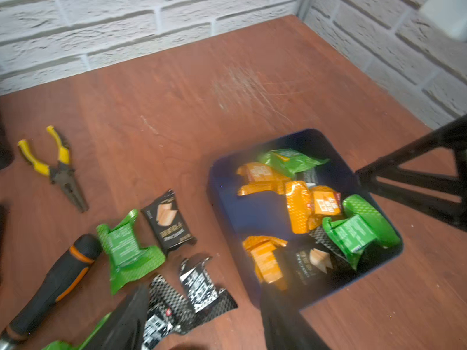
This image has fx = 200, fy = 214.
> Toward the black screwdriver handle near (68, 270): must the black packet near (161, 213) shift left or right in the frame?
left
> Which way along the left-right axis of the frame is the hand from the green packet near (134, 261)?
right
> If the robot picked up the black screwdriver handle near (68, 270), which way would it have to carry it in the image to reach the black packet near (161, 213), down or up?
up
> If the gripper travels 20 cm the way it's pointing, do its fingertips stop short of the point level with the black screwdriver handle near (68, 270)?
No.
